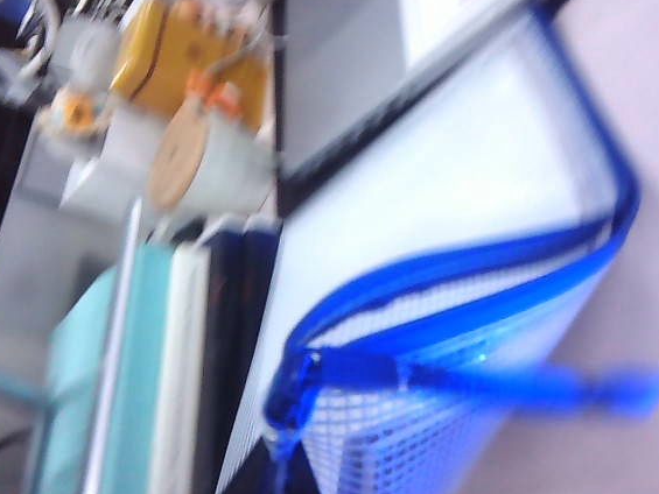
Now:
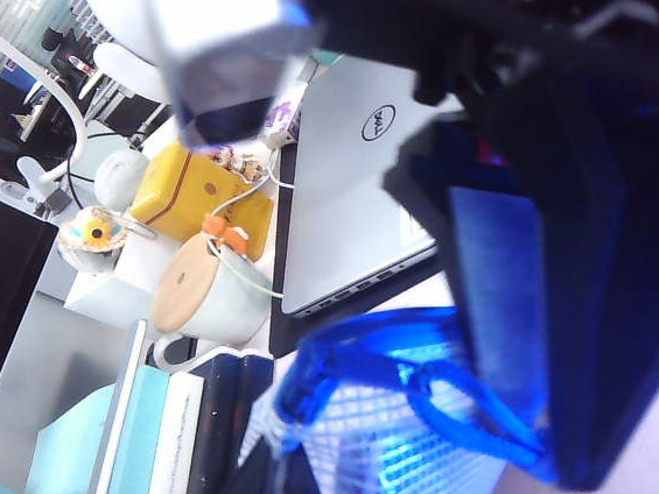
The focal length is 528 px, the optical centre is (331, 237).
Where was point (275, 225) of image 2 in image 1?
[272, 92]
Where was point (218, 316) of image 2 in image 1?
[218, 185]
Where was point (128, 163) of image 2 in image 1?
[105, 36]
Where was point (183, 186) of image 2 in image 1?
[163, 49]
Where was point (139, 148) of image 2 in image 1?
[119, 23]
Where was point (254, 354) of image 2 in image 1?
[262, 221]
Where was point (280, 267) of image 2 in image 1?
[282, 131]
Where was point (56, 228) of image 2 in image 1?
[32, 109]
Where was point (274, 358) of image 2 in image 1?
[284, 224]
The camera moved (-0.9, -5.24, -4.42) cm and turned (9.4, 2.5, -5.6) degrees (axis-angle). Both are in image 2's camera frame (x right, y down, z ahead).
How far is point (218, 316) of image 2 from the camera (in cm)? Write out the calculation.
Match in image 1: (218, 185)
Lens distortion: small
Corrected for the turn = (218, 185) rotated by (-9.4, -2.5, 5.6) degrees = (196, 260)
Shift in y = 260 - 316 = -56 px
Pixels from centre = 260 - 237 = 23 px
Depth = (focal length × move down - pixels from centre × move ahead) / shift = (528 × (-5.24) - 23 × (-4.42)) / (-56) = (-2766.72 - (-101.66)) / (-56) = -2665.06 / (-56) = 47.6 cm
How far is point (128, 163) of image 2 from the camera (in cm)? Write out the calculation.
Match in image 1: (105, 36)
Lens distortion: small
Corrected for the turn = (105, 36) rotated by (-9.4, -2.5, 5.6) degrees = (106, 106)
Shift in y = 106 - 163 = -57 px
Pixels from centre = 106 - 237 = -131 px
Depth = (focal length × move down - pixels from centre × move ahead) / shift = (528 × (-5.24) - (-131) × (-4.42)) / (-57) = (-2766.72 - 579.02) / (-57) = -3345.74 / (-57) = 58.7 cm
